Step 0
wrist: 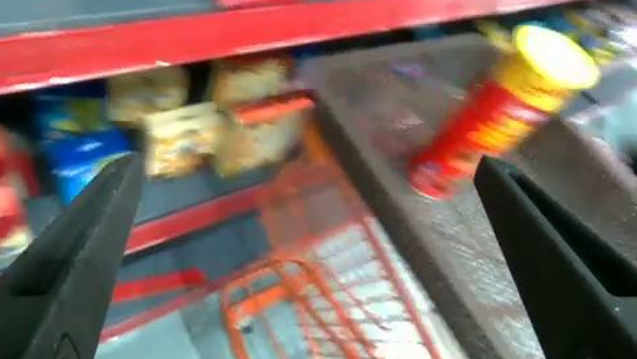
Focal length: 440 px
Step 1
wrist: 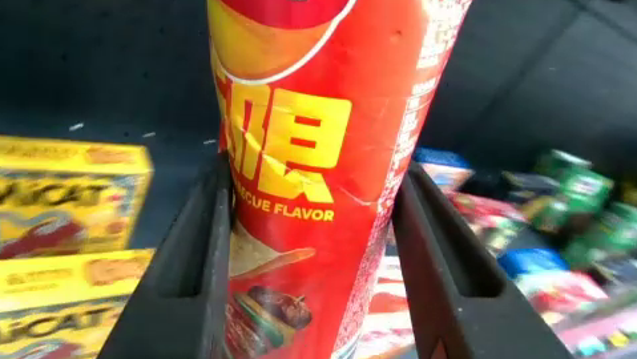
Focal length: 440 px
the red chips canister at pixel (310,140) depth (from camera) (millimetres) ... 88
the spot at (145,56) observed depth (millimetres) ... 380
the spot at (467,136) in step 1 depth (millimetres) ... 710
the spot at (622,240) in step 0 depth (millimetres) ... 607
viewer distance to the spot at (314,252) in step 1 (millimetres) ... 106
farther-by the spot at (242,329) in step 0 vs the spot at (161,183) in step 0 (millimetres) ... 318
